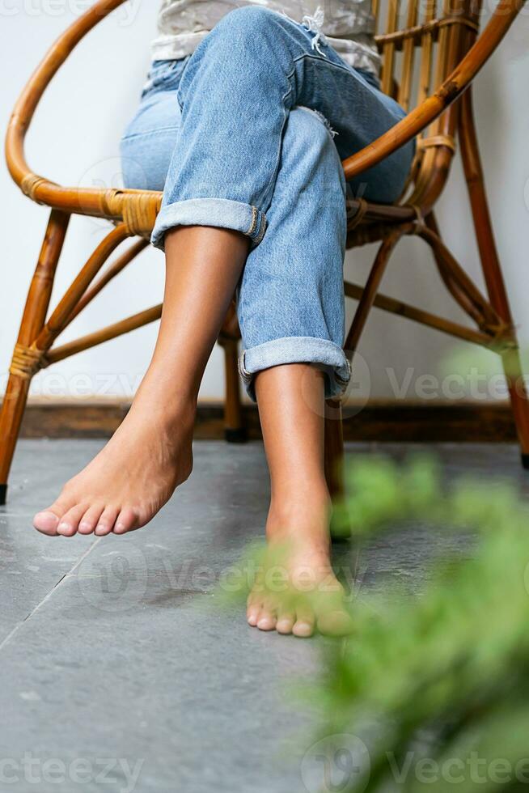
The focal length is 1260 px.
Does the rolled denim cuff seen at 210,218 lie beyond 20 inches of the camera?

yep

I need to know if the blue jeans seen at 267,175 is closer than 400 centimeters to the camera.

yep

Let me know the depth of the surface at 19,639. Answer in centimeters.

The depth is 134.8 centimeters.

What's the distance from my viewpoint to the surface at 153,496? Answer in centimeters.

It's about 145.0 centimeters away.

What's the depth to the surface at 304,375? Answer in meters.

About 1.476 meters from the camera.

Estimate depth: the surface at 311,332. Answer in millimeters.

The camera is 1482 millimeters from the surface at 311,332.

